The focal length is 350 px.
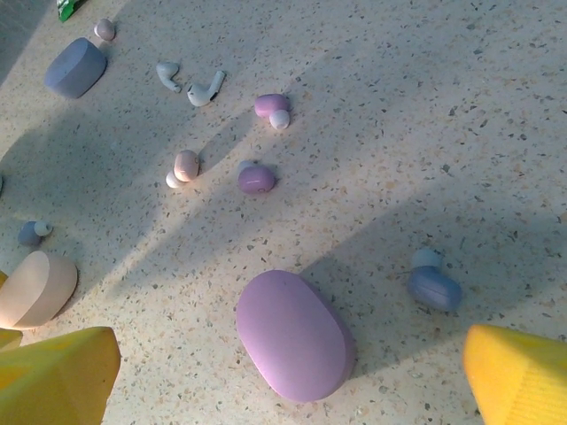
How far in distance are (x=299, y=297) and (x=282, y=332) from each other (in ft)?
0.053

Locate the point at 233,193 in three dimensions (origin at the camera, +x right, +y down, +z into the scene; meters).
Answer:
(-0.032, -0.014, 0.217)

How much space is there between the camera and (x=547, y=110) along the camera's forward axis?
0.156 meters

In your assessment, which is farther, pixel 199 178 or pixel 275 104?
pixel 199 178

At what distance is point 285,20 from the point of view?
24.8 centimetres

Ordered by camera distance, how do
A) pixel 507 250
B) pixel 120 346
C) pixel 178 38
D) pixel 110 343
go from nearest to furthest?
1. pixel 110 343
2. pixel 507 250
3. pixel 120 346
4. pixel 178 38

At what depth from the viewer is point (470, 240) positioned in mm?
152

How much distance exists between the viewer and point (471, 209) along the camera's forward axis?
156mm

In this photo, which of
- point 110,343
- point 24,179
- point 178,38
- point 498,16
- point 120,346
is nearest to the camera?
point 110,343

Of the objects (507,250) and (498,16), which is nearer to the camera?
(507,250)

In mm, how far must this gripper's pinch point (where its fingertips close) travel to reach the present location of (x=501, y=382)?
50

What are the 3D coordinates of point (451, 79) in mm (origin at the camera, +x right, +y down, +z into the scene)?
(87, -72, 180)

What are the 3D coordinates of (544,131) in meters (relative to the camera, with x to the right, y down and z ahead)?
(0.116, -0.038, 0.154)

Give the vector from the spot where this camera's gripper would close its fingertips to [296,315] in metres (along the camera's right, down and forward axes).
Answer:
(0.004, 0.008, 0.055)

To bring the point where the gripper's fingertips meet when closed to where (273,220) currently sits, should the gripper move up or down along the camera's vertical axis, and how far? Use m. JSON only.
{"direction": "up", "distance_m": 0.032}

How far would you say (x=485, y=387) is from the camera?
85mm

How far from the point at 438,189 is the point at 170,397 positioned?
0.178 m

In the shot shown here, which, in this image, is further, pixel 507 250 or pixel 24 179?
pixel 24 179

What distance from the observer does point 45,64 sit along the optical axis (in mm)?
395

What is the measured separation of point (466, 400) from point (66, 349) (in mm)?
140

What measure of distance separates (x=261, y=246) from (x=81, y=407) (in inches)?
4.92

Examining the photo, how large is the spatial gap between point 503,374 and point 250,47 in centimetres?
25.1

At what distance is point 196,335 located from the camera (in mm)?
195

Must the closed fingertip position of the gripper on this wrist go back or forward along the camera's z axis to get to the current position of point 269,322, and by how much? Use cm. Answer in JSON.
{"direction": "forward", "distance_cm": 5.9}

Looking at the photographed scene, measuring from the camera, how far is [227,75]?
0.839ft

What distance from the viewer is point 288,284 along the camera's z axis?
15.5 cm

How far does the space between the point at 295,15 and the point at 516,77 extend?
0.496ft
